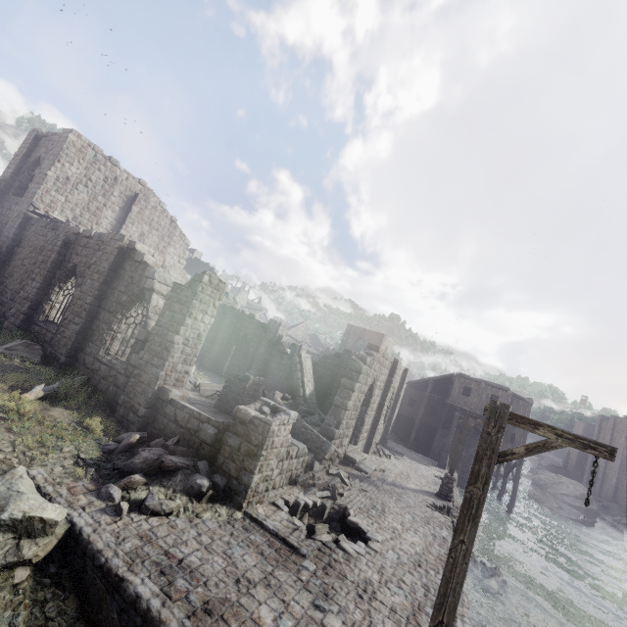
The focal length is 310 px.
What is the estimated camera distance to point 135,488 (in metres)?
7.34

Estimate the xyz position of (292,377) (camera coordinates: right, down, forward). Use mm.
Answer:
(-1639, 4992, 24391)

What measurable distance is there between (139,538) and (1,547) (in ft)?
6.76

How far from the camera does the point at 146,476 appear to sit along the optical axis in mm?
7844

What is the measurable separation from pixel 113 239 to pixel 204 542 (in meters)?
12.8

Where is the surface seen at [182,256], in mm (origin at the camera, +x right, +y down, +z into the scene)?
(-11870, -5202, 28453)

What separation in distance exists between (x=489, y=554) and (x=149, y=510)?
18.1m

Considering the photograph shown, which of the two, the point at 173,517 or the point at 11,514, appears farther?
the point at 173,517

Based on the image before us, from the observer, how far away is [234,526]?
766 centimetres

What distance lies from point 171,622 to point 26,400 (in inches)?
296

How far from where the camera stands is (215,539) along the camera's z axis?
22.8ft

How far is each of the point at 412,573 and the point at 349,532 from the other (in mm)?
2514

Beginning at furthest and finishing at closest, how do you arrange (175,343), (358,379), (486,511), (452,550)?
1. (486,511)
2. (358,379)
3. (175,343)
4. (452,550)

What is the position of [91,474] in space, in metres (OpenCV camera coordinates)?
(-5.30, 3.85, 7.48)

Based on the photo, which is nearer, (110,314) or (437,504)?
(110,314)

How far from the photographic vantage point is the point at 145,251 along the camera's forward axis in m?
14.1

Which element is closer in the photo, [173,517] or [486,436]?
[486,436]

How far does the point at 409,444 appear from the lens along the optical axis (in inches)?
1282

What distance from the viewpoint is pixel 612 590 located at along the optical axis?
19297mm

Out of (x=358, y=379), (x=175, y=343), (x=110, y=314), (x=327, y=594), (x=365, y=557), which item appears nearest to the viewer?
(x=327, y=594)

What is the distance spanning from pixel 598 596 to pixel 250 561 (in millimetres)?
22839

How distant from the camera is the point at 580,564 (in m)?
21.7

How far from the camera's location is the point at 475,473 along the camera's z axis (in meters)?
4.77
